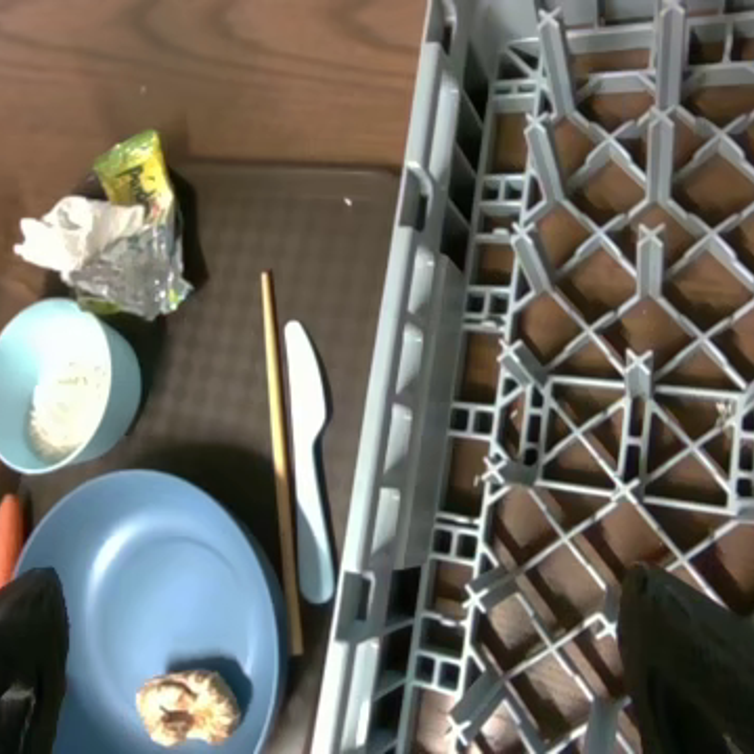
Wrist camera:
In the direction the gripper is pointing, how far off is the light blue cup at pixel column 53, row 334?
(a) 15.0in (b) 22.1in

(a) 15.0in

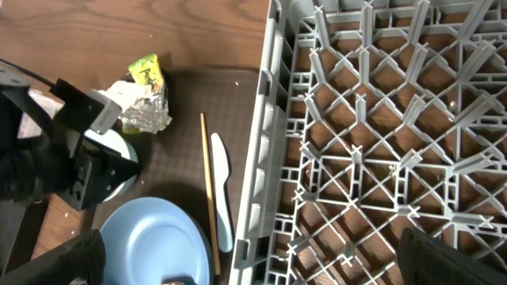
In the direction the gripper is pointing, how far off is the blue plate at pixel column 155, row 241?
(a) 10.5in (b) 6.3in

(a) 10.5in

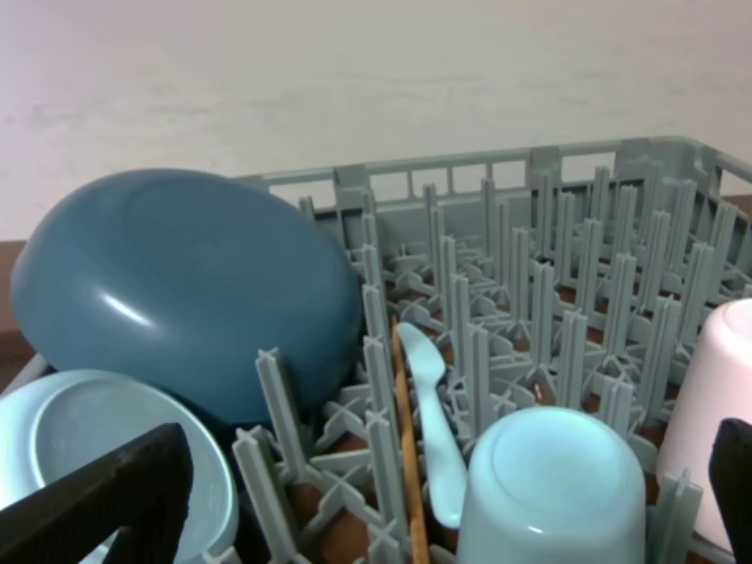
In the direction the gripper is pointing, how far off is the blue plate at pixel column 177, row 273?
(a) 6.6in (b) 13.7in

(a) 6.6in

